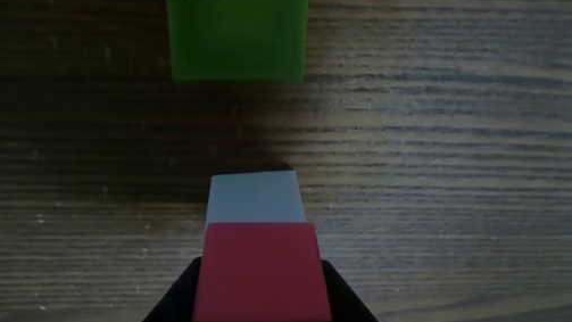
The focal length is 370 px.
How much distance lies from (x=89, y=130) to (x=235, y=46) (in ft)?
0.188

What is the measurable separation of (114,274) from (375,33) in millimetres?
116

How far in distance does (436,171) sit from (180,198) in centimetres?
8.2

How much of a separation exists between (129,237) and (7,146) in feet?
0.148

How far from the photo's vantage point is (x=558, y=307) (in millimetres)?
162

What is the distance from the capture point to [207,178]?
4.42 inches

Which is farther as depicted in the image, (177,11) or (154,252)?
(154,252)

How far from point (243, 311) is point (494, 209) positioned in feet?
0.332

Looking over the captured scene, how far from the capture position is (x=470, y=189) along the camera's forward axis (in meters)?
0.126

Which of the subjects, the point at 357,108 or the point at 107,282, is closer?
the point at 357,108

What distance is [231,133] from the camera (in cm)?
10.6

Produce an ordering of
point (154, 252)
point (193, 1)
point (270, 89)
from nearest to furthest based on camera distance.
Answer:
point (193, 1), point (270, 89), point (154, 252)

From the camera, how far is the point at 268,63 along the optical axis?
0.234 feet

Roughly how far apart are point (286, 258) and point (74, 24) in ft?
0.249

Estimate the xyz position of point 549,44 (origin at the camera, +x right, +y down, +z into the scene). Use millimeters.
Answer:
(73, -32, 104)

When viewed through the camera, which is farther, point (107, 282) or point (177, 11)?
point (107, 282)

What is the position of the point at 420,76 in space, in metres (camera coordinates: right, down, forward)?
(0.037, -0.024, 0.104)

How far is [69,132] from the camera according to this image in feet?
0.328

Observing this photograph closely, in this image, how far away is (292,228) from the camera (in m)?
0.089

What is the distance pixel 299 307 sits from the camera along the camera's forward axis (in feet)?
0.234

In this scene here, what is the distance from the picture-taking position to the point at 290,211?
99 millimetres

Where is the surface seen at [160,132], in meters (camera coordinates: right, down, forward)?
(-0.036, -0.008, 0.103)

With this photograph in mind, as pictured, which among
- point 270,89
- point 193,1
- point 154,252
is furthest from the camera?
point 154,252
